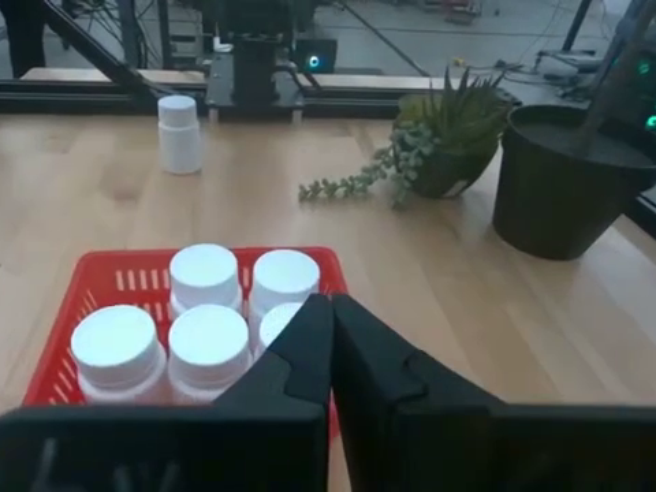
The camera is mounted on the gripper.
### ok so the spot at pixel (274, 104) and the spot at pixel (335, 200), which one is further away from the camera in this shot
The more distant is the spot at pixel (274, 104).

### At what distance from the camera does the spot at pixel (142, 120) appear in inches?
The camera is 21.6 in from the spot at pixel (142, 120).

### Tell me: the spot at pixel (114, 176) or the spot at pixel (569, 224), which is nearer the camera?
Should be the spot at pixel (569, 224).

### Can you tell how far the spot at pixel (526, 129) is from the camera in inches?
The depth is 15.8 in.

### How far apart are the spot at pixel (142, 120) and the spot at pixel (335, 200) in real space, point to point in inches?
It's about 11.5 in.

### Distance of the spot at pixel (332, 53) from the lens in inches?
Its depth is about 103.7 in.

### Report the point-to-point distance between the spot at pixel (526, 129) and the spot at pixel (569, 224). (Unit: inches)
They're about 3.6 in apart.

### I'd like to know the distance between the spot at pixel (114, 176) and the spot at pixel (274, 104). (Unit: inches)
Roughly 9.0 in.

